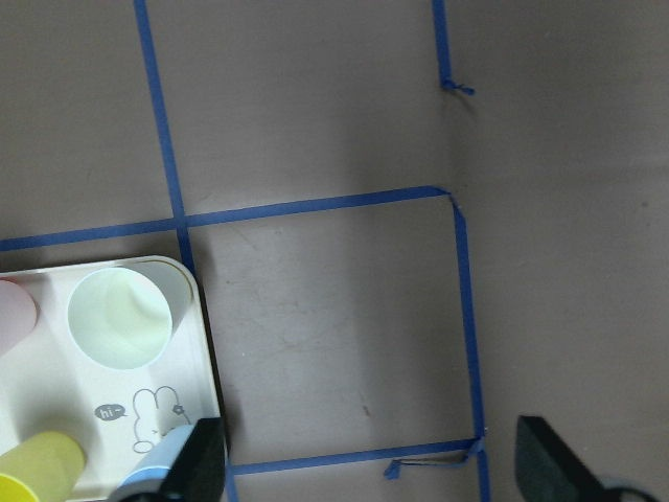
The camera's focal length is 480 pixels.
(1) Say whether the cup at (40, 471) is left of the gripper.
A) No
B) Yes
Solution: B
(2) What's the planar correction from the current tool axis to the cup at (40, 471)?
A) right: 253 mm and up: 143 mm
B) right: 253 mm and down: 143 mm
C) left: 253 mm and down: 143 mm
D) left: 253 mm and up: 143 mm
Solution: C
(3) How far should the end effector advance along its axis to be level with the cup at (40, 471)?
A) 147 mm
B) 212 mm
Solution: B
